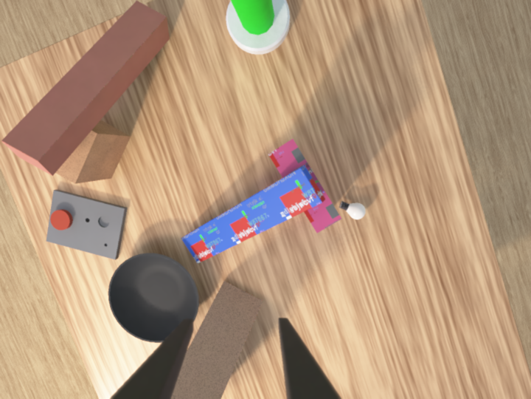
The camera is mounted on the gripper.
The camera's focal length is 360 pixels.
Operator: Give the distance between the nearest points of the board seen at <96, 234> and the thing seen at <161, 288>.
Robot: 2.5cm
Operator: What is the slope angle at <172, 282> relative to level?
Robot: 0°
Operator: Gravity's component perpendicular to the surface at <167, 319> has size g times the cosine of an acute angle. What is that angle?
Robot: 31°
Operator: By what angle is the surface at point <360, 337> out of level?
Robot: 0°
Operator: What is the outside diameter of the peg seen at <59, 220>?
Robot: 3.3cm
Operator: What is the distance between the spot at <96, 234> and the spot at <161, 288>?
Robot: 13.5cm
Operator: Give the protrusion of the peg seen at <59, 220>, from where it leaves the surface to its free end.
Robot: 0.8cm
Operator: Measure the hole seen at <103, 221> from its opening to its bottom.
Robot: 0.4cm
